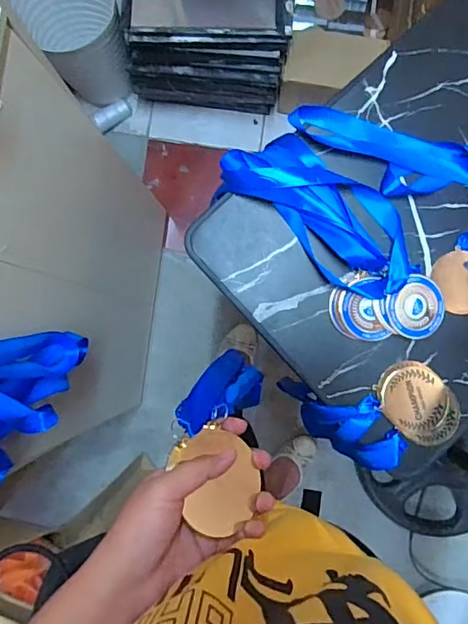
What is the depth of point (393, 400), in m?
0.564
